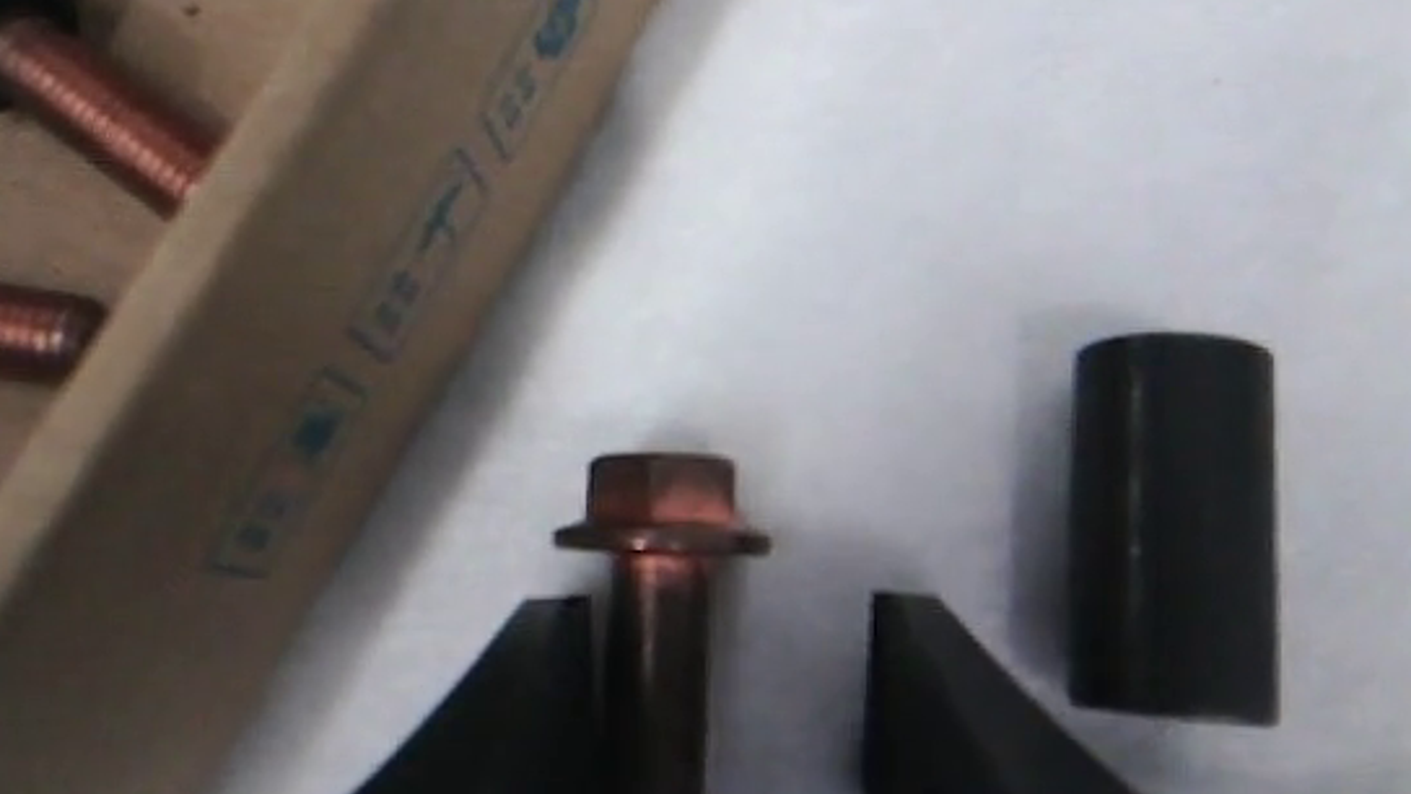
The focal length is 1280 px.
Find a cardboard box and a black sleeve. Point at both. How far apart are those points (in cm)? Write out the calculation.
Cardboard box: pixel (328, 359), depth ≈ 10.8 cm
Black sleeve: pixel (1173, 525), depth ≈ 11.6 cm
Offset across the image ≈ 7.5 cm
Depth offset = 11.6 − 10.8 = 0.8 cm
Total distance = √(offset across the image² + depth offset²) = √(7.5² + 0.8²) = 7.5 cm
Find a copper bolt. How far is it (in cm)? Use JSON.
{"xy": [657, 694], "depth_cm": 11.4}
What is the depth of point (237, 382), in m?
0.095
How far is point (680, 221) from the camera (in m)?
0.144
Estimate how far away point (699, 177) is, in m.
0.146
